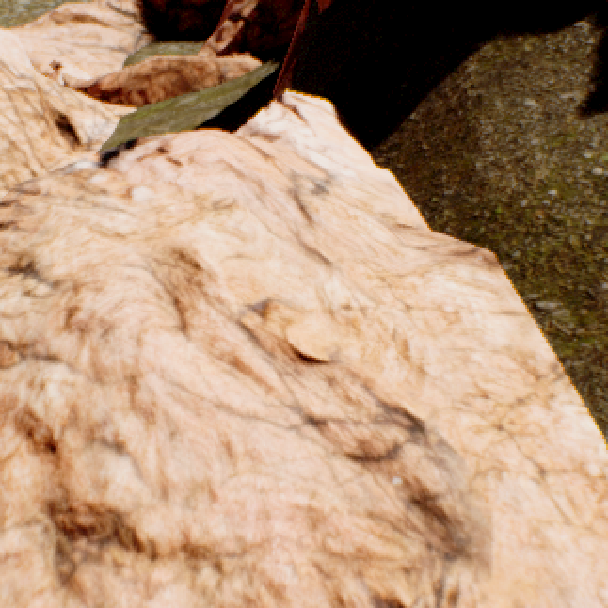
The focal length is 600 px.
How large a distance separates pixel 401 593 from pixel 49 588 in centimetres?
149

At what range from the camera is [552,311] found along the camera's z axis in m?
4.14

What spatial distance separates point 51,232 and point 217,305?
44.9 inches

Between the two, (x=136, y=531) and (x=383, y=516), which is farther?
(x=383, y=516)

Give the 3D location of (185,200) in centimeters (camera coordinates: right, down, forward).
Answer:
(-76, -65, 370)

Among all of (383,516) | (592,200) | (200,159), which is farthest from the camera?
(592,200)

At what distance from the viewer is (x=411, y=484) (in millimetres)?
2988

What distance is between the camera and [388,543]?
9.17ft

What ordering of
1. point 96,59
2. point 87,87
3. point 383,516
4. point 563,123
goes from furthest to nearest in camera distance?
point 96,59 > point 87,87 > point 563,123 > point 383,516

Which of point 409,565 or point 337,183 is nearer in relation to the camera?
point 409,565

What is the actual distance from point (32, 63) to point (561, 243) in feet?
87.1

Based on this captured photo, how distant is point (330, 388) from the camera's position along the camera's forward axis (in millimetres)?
3182

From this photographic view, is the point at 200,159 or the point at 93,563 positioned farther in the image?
the point at 200,159

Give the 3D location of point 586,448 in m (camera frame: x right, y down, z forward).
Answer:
(1.50, 0.78, 3.44)

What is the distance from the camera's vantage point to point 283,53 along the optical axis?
2334 centimetres

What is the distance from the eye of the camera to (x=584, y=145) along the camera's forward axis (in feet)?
16.2

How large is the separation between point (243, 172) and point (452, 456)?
2.29 meters

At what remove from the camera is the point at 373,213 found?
16.4 feet

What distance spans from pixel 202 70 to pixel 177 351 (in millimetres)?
22652

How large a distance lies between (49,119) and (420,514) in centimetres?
2009

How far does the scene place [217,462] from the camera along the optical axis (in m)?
2.72

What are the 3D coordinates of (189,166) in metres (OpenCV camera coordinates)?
(-0.82, -0.96, 4.15)

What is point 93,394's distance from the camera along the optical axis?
2648 mm
